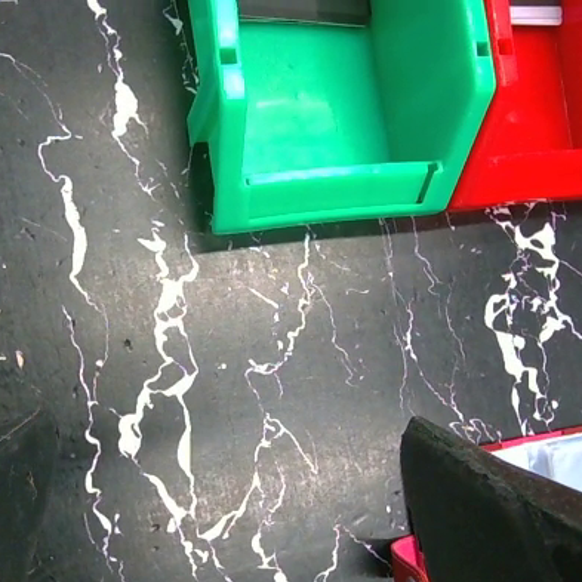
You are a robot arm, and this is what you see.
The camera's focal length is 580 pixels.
Checking alignment with the grey credit card located at (354, 17): does the arm go left or right?
=> The grey credit card located at (354, 17) lies to the gripper's right.
Along the gripper's pointing direction, how far is the fingertip plane from the grey credit card located at (354, 17)?
=> The grey credit card located at (354, 17) lies ahead of the gripper tips, along the gripper axis, by 25.6 cm.
